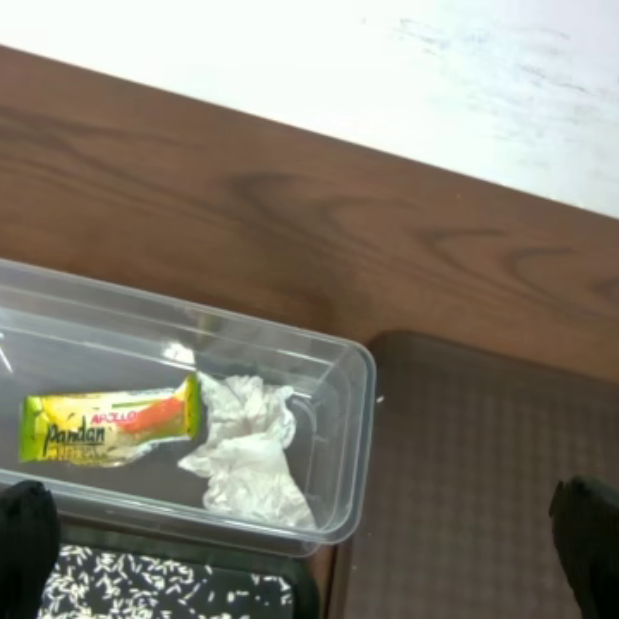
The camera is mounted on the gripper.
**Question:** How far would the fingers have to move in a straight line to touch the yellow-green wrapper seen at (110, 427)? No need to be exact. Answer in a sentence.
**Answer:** From the end effector fingertips to the yellow-green wrapper seen at (110, 427) it is 355mm.

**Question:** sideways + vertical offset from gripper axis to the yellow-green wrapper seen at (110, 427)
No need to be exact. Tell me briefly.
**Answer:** Move 142mm to the left and 190mm down.

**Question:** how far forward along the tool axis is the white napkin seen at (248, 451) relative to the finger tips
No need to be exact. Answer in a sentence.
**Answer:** To be level with the white napkin seen at (248, 451), the gripper must still advance 244mm.

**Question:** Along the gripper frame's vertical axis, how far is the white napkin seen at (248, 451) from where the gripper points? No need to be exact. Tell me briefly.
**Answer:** Shift 195mm down.

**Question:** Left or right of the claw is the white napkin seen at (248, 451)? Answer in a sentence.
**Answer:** From the hand's current position, the white napkin seen at (248, 451) is to the left.

